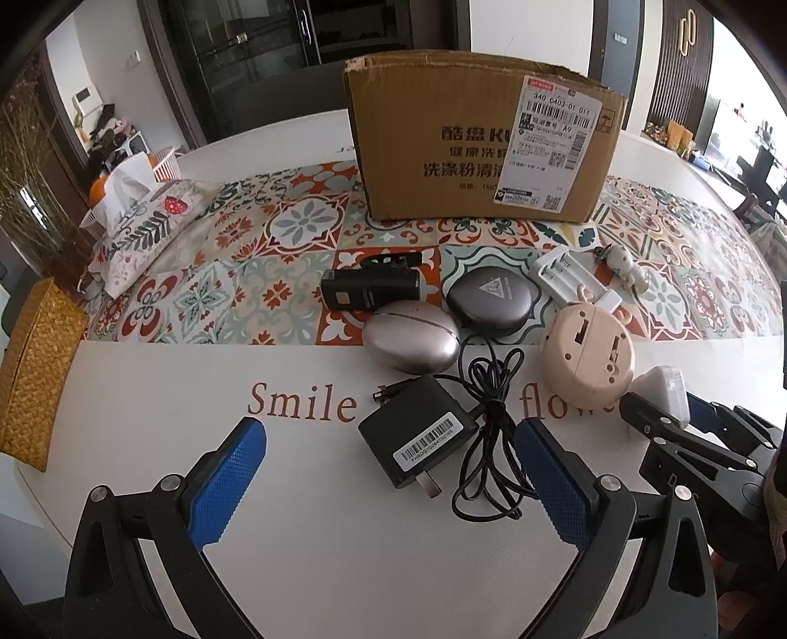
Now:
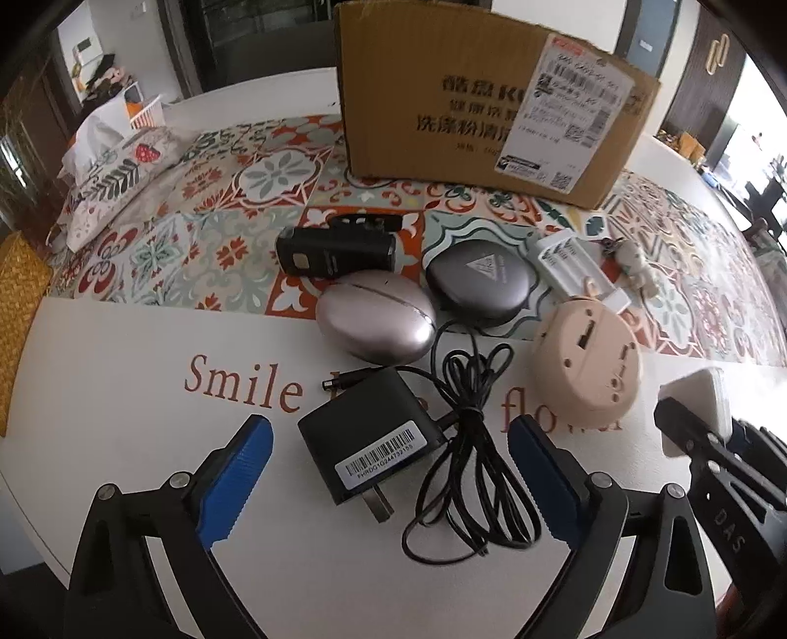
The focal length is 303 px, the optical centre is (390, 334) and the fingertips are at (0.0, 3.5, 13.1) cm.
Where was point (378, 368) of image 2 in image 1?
[417, 378]
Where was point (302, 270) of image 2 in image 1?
[344, 305]
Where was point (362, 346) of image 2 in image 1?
[404, 361]
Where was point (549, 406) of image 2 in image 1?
[559, 395]
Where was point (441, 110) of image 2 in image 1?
[443, 157]
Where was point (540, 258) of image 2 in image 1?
[540, 274]
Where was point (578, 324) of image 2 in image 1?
[574, 325]
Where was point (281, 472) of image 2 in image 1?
[345, 468]
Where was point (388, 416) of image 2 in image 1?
[430, 411]
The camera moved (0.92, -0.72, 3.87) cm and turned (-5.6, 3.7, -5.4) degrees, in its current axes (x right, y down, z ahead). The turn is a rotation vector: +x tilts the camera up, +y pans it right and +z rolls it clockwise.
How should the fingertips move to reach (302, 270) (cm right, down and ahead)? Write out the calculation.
In image 1: (344, 305)
Lens distortion: too large to triangulate
Estimated depth: about 18.1 cm
Right of the camera: about -5.5 cm
Down from the camera: about -4.0 cm
From the fingertips = (right, down, depth) - fingertips = (-5.5, -4.0, 18.1) - (0.0, 3.5, 13.1) = (-5.5, -7.5, 5.0) cm
Is that point where the fingertips would close? no
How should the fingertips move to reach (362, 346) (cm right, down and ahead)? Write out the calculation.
In image 1: (404, 361)
Lens distortion: small
Corrected for the turn = (404, 361) rotated by (5.6, -3.7, 5.4) degrees = (383, 332)
Shift in x = 383 - 362 = 21 px
Pixels from centre = 383 - 390 = -7 px
Depth = (focal length * move right - pixels from centre * move ahead) / shift = (303 * 0.92 - (-7) * 3.87) / 21 = (278.76 - (-27.09)) / 21 = 305.85 / 21 = 14.6 cm
Right of the camera = (x - centre x) * depth / focal length = (362 - 390) * 14.6 / 303 = -1.3 cm
Down from the camera = (y - centre y) * depth / focal length = (346 - 334) * 14.6 / 303 = 0.6 cm
From the fingertips = (right, down, depth) - fingertips = (-1.3, 0.6, 14.6) - (0.0, 3.5, 13.1) = (-1.3, -2.9, 1.5) cm
Is that point where the fingertips would close? no
